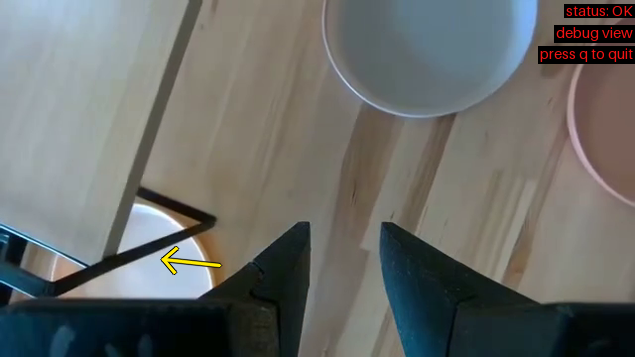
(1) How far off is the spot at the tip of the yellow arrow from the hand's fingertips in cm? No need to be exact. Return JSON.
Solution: {"answer_cm": 30}
